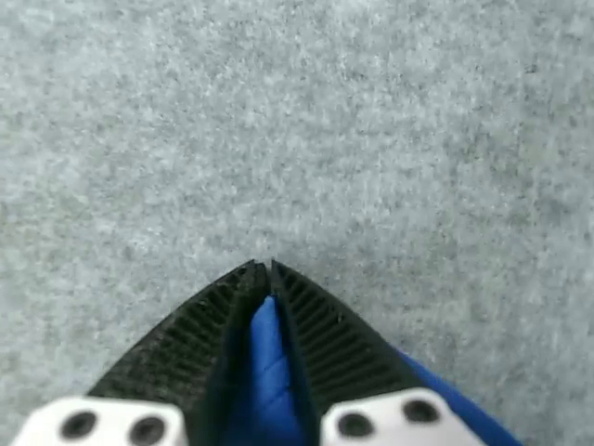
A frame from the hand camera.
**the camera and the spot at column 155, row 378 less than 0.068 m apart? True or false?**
False.

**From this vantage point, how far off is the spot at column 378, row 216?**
0.119 m.

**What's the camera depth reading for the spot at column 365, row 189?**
0.119 m.

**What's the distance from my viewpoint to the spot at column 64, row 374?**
0.120 m.

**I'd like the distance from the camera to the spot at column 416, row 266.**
0.118 m.

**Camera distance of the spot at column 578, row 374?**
0.117 m.

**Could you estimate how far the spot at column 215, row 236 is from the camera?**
0.120 m.

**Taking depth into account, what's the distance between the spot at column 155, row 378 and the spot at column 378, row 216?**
0.070 m.

